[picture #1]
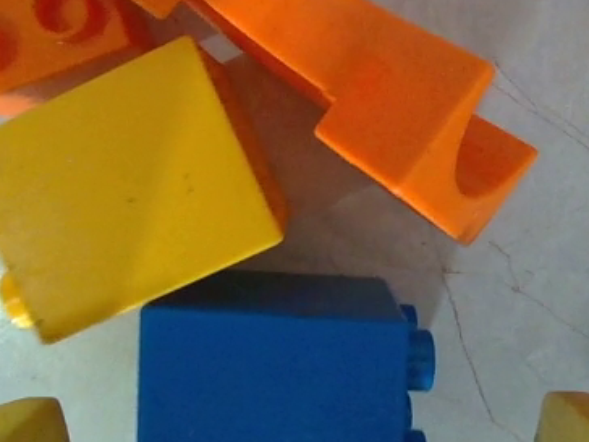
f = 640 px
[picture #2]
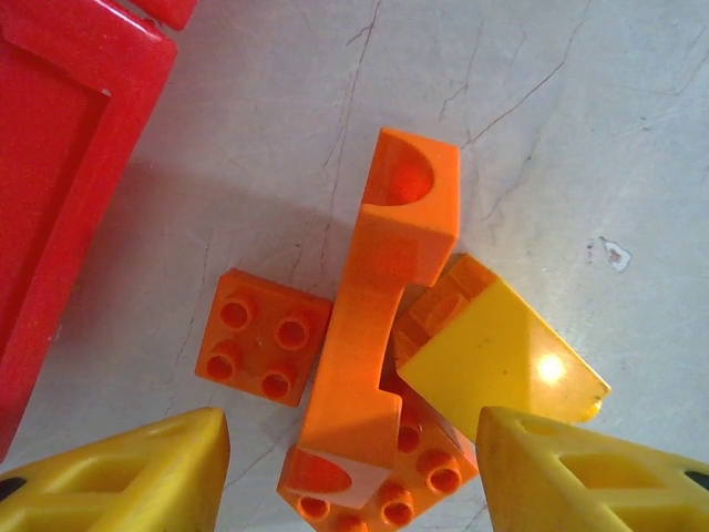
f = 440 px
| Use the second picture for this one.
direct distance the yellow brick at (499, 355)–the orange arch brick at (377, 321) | 2.9 centimetres |
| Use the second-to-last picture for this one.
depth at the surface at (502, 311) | 12.1 centimetres |
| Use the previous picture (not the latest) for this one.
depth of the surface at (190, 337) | 9.1 centimetres |
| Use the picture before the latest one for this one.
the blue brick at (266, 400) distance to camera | 9.2 centimetres |
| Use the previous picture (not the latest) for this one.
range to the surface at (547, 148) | 11.7 centimetres |
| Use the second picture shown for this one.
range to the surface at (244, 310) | 11.9 centimetres |
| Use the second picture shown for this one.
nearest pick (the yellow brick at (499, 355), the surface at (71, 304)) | the yellow brick at (499, 355) |
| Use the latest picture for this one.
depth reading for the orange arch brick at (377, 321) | 9.1 centimetres |
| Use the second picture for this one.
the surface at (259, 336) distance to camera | 12.1 centimetres |
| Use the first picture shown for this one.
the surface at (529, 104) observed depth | 11.6 centimetres |
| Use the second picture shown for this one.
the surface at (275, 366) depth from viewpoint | 12.0 centimetres |
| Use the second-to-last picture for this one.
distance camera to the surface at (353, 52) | 8.1 centimetres |
